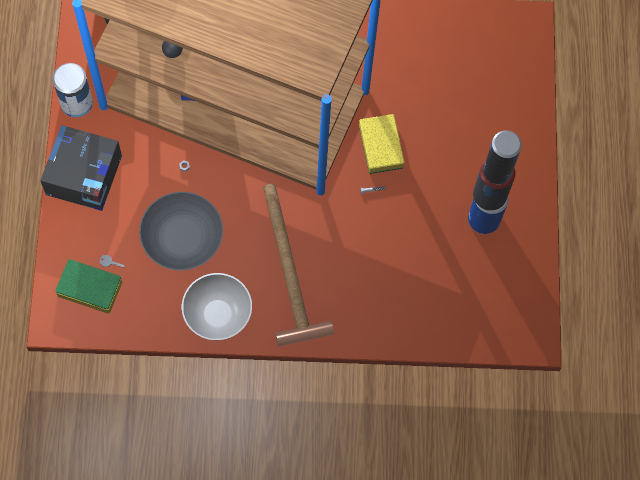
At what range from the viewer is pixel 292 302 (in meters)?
3.012

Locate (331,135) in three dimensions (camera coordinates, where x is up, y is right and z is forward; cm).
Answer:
(21.2, 2.3, 313.8)

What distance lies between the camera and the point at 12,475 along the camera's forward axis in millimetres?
3590

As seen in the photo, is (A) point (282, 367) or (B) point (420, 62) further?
(A) point (282, 367)

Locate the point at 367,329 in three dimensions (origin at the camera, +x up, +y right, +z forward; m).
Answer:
(-0.174, 0.093, 3.018)

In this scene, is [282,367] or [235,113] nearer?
[235,113]

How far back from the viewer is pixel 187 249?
3.061m

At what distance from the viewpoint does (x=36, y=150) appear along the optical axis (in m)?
3.867

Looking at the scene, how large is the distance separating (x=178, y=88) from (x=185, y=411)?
3.271ft

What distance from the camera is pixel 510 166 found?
278.6 cm

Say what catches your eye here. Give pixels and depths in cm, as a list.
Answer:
- bowl (216,306): 302.3 cm
- sponge (88,286): 299.9 cm

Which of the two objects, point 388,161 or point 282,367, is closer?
point 388,161

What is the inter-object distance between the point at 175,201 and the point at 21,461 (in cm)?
89.0

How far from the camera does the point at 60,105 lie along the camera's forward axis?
3.144 meters

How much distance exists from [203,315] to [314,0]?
2.176ft

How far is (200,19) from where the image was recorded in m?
2.748

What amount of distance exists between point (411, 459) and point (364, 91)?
943 mm

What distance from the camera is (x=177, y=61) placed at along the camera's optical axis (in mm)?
2953
